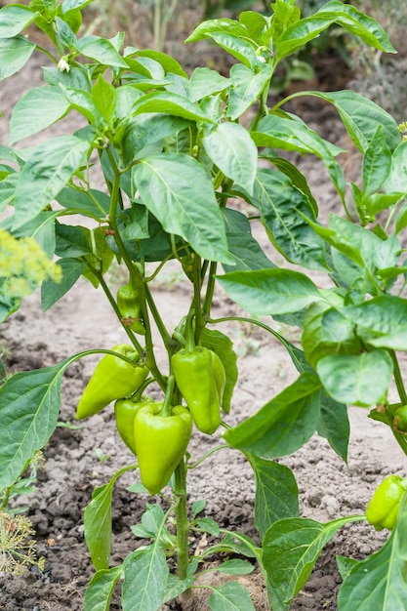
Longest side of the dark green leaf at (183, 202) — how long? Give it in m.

It's 0.125 m long.

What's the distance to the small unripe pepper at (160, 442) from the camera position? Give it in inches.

Close to 51.4 in.

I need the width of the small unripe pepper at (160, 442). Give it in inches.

Looks like 2.2 in.

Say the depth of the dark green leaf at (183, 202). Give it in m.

Approximately 1.170 m.

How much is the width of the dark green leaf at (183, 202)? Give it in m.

Around 0.060 m across.

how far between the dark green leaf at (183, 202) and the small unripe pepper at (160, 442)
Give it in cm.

27.8 cm

